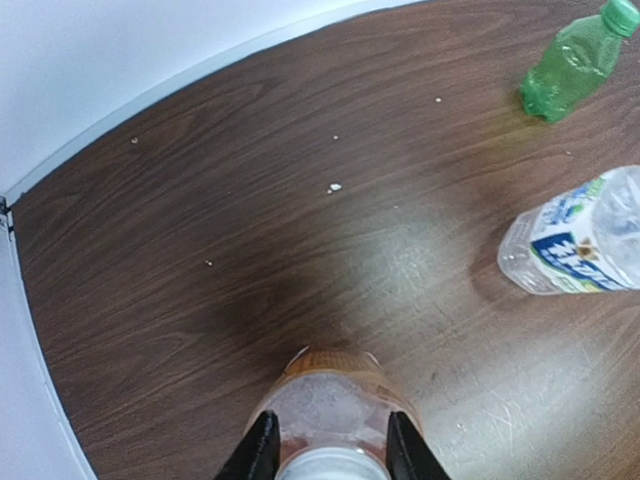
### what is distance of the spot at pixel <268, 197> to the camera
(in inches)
approx. 11.7 in

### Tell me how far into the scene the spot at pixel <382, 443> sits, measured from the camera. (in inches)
approx. 3.6 in

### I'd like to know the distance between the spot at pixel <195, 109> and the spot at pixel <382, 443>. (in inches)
approx. 13.0 in

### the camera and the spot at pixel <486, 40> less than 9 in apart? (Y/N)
N

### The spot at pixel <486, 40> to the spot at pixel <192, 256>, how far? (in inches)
approx. 15.4 in

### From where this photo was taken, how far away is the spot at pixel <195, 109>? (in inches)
approx. 12.5 in

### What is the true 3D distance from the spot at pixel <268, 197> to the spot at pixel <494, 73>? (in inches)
approx. 10.9 in

